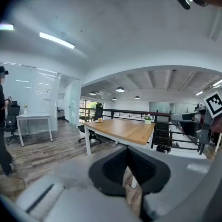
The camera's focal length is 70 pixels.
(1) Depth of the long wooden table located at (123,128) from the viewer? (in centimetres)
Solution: 85.6 centimetres
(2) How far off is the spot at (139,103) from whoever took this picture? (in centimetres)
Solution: 646.4 centimetres
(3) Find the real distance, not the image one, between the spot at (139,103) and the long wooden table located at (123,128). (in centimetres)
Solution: 633.9 centimetres
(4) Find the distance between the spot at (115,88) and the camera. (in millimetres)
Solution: 6781 millimetres
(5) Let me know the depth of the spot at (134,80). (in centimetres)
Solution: 499.8 centimetres
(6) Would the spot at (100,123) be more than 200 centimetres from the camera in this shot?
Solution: no
